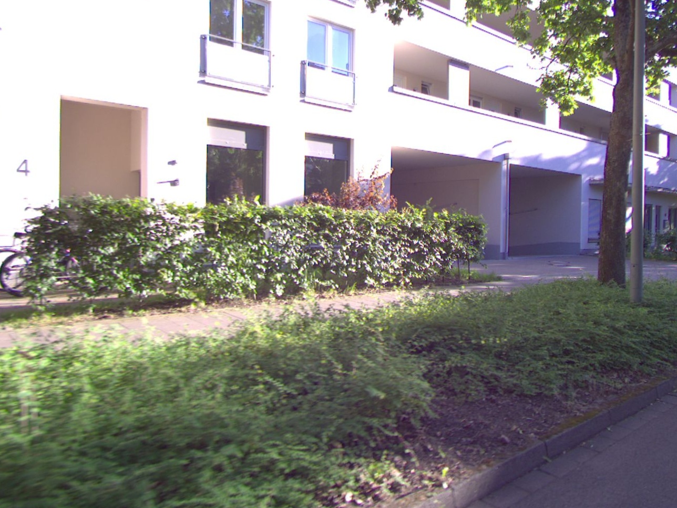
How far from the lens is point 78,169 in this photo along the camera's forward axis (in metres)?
12.4

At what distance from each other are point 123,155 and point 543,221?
1981cm

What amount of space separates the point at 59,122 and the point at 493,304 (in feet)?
35.5

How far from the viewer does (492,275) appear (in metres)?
12.7

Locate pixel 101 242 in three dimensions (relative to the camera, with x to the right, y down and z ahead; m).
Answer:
(-3.17, -0.16, 6.98)

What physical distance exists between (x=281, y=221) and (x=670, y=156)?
30401 millimetres

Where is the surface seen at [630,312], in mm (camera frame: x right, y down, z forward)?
(3328, 640, 5988)

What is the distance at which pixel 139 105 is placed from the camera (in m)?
11.1

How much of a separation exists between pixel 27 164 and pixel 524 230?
2244cm

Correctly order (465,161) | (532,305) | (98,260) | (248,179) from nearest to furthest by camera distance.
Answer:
(532,305) → (98,260) → (248,179) → (465,161)

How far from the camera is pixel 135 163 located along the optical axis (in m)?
12.9

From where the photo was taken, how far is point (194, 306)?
25.3 ft

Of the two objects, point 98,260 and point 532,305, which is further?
point 98,260

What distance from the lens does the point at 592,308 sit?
5989 mm

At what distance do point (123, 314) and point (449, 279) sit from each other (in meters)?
7.27

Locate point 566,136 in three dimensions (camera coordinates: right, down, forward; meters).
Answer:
(10.00, -4.93, 22.60)

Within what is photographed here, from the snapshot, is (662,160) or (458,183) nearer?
(458,183)

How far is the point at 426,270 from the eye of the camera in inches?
448

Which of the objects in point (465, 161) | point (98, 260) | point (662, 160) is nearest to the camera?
point (98, 260)

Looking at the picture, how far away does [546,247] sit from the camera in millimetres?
25357

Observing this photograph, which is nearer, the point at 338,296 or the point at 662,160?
the point at 338,296

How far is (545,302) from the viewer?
6.43 meters

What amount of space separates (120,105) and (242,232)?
5019 mm
